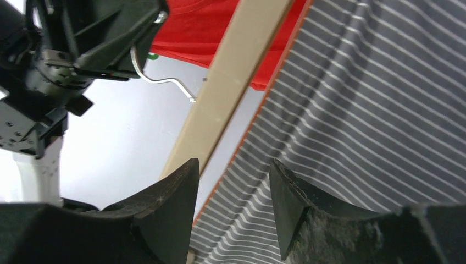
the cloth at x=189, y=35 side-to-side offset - left: 0.080 meters
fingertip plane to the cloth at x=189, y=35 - 0.314 meters
